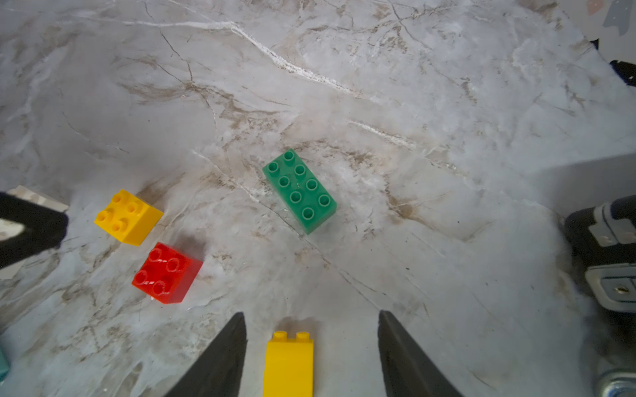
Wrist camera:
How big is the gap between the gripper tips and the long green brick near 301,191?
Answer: 10.4 cm.
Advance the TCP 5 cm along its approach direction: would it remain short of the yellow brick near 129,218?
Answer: Yes.
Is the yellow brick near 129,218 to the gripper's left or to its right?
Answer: Left.
